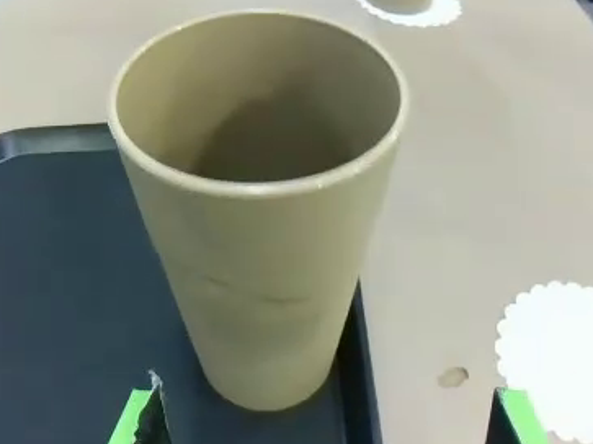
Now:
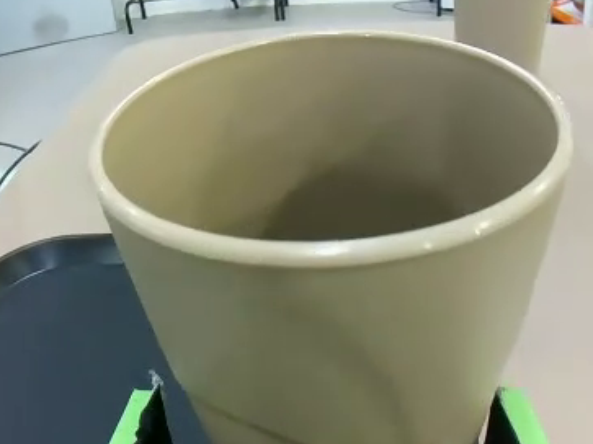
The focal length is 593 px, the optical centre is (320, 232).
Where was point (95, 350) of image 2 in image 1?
[57, 228]
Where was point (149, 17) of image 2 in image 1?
out of view
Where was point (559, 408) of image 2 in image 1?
[430, 274]
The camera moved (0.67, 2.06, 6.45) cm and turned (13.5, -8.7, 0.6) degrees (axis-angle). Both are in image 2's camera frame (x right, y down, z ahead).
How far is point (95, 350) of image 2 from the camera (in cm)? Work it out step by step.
Same point in image 1: (57, 228)
Lens distortion: too large to triangulate
Depth by eye ≈ 27.4 cm
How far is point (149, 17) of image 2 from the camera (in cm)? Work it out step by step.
Same point in image 1: out of view, so can't triangulate
Depth by eye ≈ 377.8 cm
